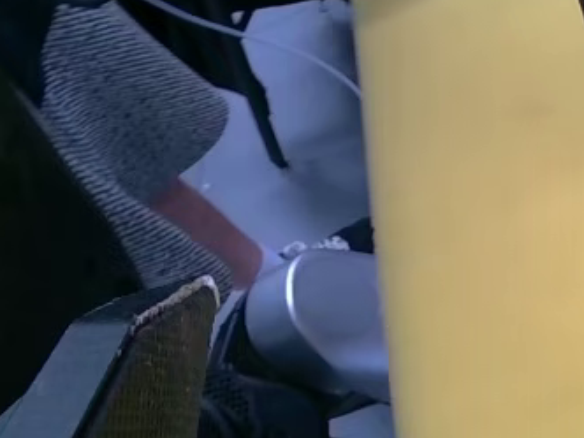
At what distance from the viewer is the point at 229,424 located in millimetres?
376

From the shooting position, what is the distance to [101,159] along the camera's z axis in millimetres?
718

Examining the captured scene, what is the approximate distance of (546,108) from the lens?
242 mm

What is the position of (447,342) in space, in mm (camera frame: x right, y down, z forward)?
(49, 39, 213)

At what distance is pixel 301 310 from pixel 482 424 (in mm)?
243

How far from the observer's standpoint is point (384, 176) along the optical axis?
0.868 feet

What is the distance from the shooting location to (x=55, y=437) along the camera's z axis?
2.60 inches

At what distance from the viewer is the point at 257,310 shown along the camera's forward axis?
447 mm

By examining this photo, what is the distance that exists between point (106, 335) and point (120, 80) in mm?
668

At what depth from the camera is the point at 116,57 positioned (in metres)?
0.70

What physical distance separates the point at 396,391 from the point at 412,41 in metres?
0.16

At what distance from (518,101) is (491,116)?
0.01 meters

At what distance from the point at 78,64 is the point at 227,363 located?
14.34 inches

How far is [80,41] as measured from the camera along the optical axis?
67.7 centimetres

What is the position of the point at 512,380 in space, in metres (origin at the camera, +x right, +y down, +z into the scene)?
(0.065, 0.048, 0.195)

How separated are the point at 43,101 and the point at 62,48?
6.5cm

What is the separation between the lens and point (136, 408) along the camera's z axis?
7.7cm

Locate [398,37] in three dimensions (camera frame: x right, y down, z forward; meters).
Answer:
(0.047, -0.079, 0.301)
